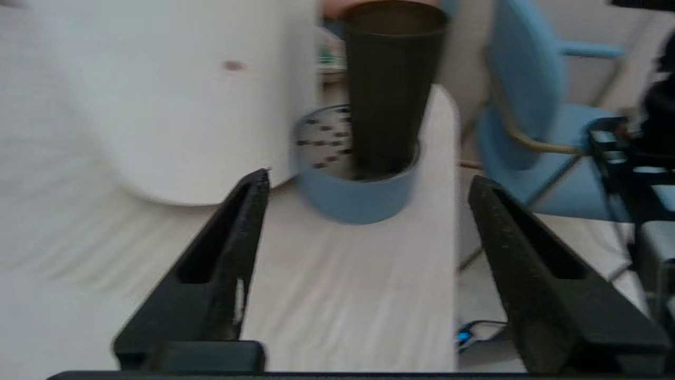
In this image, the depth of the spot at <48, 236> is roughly 30.1 centimeters.
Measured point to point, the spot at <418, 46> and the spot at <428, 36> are 0.9 centimeters apart.
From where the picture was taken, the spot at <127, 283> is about 26.9 centimeters away.
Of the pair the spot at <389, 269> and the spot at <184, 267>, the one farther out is the spot at <389, 269>.
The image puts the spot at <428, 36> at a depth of 21.3 centimeters.
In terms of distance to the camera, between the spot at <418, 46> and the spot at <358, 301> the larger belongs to the spot at <358, 301>.
